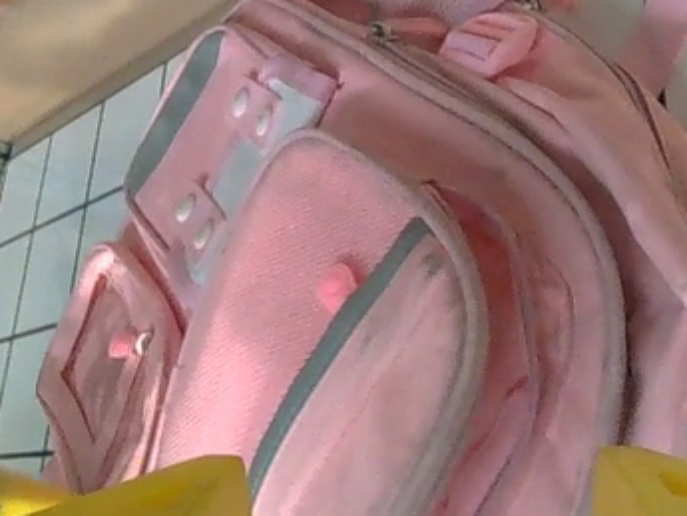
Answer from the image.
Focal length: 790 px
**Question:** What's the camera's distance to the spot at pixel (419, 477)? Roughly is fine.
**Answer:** 22 centimeters, roughly.

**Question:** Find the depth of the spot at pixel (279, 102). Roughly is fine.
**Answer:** 35 centimeters, roughly.

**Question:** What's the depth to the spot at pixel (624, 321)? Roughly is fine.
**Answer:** About 22 centimeters from the camera.

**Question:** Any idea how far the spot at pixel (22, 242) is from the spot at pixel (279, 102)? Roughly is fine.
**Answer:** Around 49 centimeters.

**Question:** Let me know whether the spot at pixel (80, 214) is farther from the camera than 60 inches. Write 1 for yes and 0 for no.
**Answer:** 0

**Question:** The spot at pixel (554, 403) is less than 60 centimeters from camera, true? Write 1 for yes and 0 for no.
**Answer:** 1

